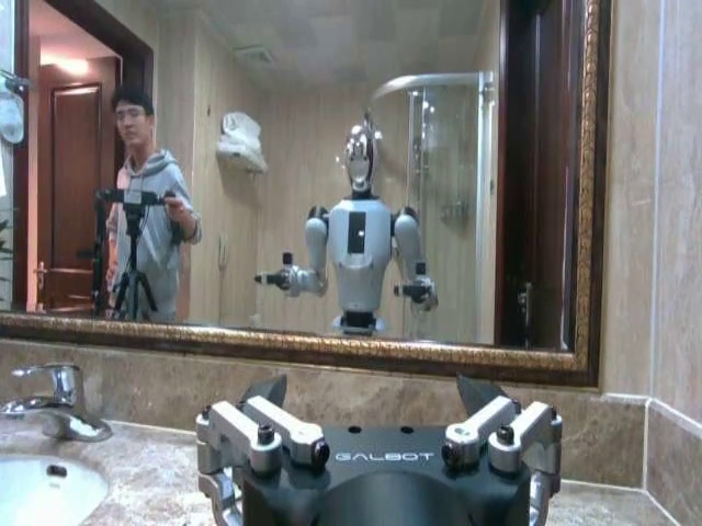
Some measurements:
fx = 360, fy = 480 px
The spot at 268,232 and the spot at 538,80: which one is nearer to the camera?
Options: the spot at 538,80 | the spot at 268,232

the spot at 538,80

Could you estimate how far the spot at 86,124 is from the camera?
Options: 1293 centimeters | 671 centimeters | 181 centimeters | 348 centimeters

181 centimeters

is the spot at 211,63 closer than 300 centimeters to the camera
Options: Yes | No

Yes

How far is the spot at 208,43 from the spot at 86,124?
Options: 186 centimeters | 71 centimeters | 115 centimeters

71 centimeters

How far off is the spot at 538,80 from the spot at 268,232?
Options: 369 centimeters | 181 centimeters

181 centimeters

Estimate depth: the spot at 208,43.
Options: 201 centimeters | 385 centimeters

201 centimeters

